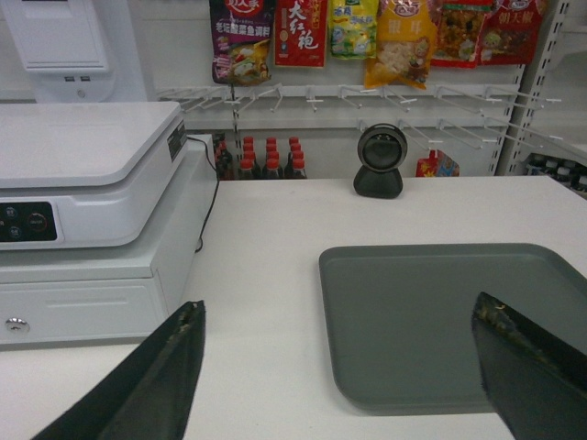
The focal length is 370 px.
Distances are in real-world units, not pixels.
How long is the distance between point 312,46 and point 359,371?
35.56 inches

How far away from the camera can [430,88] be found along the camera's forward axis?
43.71 inches

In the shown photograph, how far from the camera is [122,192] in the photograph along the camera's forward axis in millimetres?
333

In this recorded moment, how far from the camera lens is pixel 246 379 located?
1.200 ft

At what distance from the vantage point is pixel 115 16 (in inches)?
21.68

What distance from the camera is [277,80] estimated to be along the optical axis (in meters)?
1.074

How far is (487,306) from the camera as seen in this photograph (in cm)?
9.5

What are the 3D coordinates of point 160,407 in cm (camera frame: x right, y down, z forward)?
(-3.0, 3.7, 7.7)

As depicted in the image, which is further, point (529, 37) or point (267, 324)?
point (529, 37)

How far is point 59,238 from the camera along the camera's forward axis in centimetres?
32.8

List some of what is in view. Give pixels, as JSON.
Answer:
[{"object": "white cash register", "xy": [83, 182]}, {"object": "tray", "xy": [439, 321]}]

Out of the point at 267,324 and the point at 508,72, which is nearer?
the point at 267,324

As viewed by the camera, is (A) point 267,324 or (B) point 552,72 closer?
(A) point 267,324

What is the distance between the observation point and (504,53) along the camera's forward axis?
3.431 ft

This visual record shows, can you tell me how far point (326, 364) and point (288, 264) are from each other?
0.582 feet

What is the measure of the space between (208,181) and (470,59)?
0.855 m

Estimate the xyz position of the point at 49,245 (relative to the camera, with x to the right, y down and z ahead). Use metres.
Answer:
(-0.225, 0.015, 0.330)

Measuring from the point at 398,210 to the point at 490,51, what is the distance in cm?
69.9
